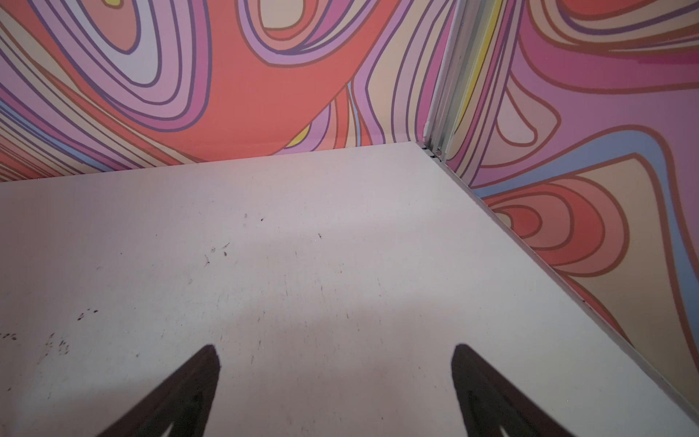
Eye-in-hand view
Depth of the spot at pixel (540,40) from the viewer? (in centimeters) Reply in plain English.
The camera is separated from the spot at pixel (540,40) by 27 centimeters.
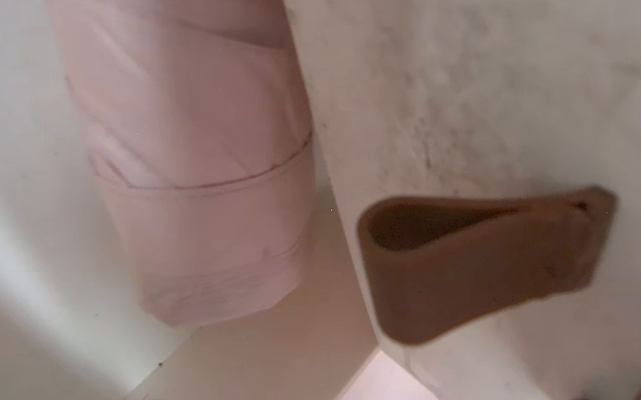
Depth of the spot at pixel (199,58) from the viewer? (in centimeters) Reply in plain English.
The camera is separated from the spot at pixel (199,58) by 9 centimeters.
